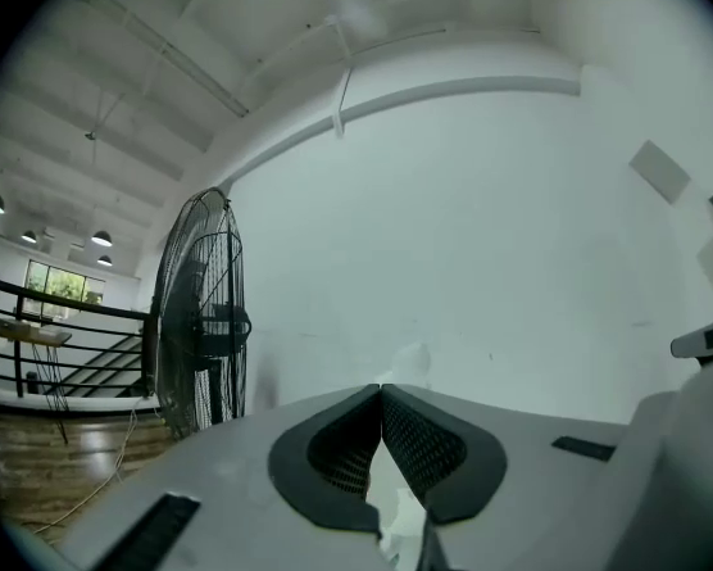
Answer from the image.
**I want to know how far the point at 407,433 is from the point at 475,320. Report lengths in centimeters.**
They're about 43.3 cm apart.

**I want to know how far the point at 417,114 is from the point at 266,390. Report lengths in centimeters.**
They're about 128.3 cm apart.

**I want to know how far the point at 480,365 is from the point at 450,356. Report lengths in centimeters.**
They're about 7.5 cm apart.

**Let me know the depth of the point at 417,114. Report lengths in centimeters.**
64.7 cm.

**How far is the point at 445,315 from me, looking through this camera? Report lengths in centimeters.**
That's 45.4 cm.

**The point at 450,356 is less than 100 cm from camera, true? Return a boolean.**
True

